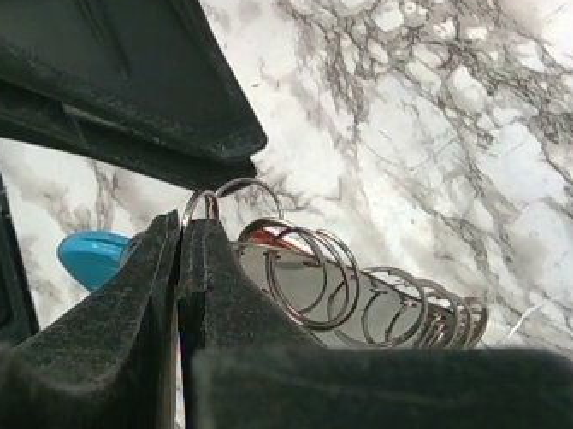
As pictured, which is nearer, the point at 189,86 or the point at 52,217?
the point at 189,86

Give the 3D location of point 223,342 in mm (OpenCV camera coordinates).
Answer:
(-8, 15, 81)

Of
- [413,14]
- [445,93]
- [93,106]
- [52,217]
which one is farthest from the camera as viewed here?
[52,217]

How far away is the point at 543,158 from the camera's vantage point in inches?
17.64

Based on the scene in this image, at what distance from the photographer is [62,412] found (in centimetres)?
4.2

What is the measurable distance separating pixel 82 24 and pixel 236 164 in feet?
0.171

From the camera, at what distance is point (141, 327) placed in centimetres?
8.5

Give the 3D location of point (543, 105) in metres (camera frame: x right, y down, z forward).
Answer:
(0.170, -0.074, 0.461)

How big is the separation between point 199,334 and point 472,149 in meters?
0.408

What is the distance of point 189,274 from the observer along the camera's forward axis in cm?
10.7

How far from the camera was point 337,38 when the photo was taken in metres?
0.536

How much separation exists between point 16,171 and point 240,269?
1.778 feet

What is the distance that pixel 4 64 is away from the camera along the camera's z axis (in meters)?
0.146

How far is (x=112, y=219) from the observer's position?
0.539 meters

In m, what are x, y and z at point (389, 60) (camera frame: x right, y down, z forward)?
(0.077, -0.117, 0.512)

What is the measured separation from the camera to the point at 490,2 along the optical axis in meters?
0.504

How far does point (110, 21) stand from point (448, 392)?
144 mm

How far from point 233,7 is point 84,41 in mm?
453

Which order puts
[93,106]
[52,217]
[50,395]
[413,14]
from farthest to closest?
[52,217] > [413,14] > [93,106] > [50,395]

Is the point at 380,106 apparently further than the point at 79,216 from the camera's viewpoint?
No

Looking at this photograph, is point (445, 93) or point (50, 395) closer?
point (50, 395)

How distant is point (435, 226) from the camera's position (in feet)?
1.486

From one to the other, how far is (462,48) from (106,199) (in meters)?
0.302
